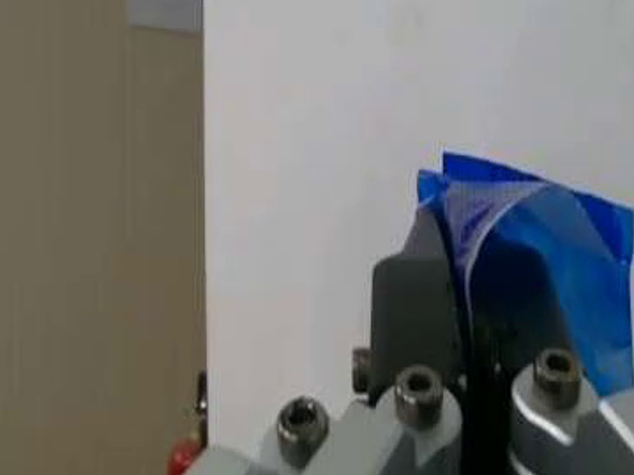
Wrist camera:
Operator: What's the distance to the spot at x=108, y=249 from the camera position?
Robot: 2.27 m
Operator: For this photo, is the spot at x=371, y=39 or the spot at x=170, y=362 closer to the camera?
Robot: the spot at x=371, y=39
Operator: Does the spot at x=345, y=166 appear closer to the camera than the spot at x=98, y=188 in this picture? Reply YES or NO.
Robot: YES
Operator: How far from the camera would you say the spot at x=403, y=4 is?
Robot: 0.52 m
Operator: Does the spot at x=122, y=465 sit beyond the 1.2 m mark from the camera? Reply YES or NO.
Robot: YES
